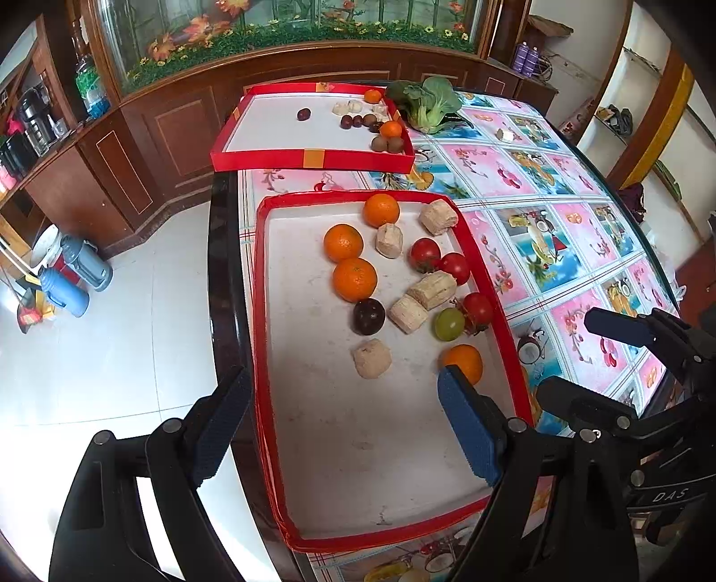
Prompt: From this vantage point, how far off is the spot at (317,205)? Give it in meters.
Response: 0.269 m

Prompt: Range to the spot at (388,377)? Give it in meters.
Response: 0.209 m

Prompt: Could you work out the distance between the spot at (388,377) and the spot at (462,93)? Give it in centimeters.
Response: 66.6 cm

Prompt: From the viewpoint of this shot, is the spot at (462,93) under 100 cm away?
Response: yes

